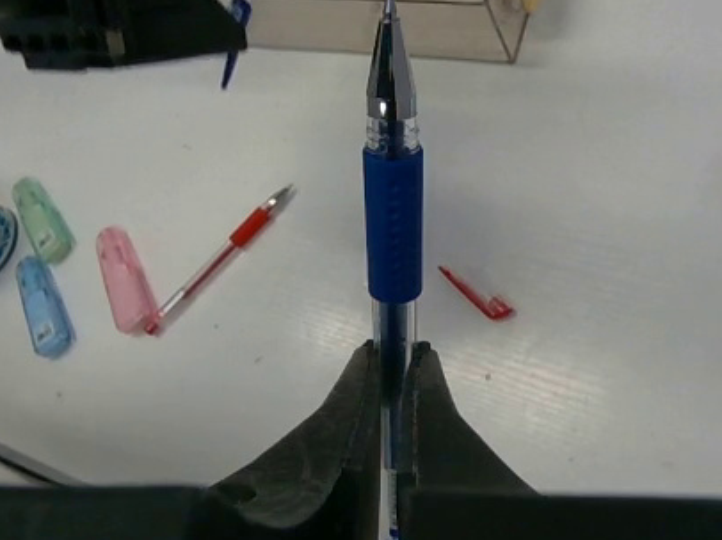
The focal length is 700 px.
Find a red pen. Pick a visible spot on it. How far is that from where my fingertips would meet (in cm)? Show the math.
Where the fingertips would meet: pixel (397, 365), depth ≈ 14.9 cm
Red pen: pixel (260, 217), depth ≈ 45.5 cm
Forward = object depth - fingertip depth = 45.5 - 14.9 = 30.6 cm
Right of the fingertips ≈ -10.1 cm
Down from the fingertips ≈ -5.7 cm
Straight-line distance = √(forward² + right² + down²) = √(30.6² + (-10.1)² + (-5.7)²) = 32.7 cm
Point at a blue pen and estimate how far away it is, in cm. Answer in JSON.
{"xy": [392, 157], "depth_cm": 11.5}
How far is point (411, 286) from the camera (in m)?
0.130
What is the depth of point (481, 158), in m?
0.417
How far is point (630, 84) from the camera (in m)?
0.397
